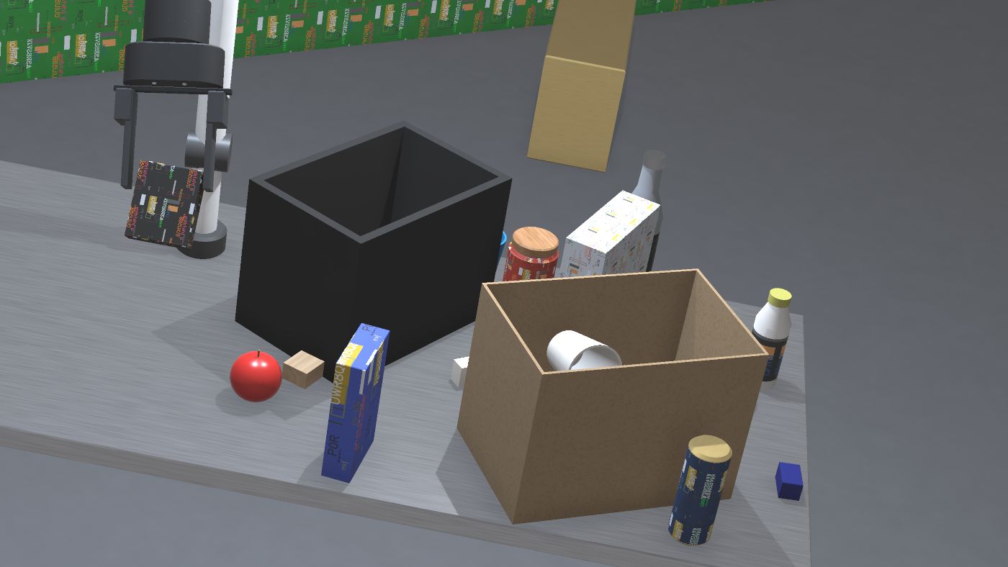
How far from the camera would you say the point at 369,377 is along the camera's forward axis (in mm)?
2365

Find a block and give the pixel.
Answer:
[302,369]

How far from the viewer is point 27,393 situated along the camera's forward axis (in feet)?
8.104

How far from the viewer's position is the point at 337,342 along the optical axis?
8.406 ft

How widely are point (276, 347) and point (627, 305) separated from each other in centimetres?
47.6

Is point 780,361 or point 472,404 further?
point 780,361

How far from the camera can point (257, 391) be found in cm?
249.8

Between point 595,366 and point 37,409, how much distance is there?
0.690 m

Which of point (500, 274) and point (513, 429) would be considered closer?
point (513, 429)

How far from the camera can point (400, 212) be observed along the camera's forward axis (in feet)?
9.281

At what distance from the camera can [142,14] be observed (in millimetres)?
5155

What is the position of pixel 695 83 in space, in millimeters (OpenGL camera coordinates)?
(549, 574, -5705)

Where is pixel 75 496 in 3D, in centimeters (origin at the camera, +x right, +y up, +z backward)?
(-79.4, -39.6, -368.1)

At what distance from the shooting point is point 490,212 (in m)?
2.683

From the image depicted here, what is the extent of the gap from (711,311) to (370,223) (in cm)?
55.0

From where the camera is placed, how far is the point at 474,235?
2677 millimetres

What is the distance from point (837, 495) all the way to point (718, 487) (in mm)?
1754

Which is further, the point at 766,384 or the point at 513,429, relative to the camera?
the point at 766,384
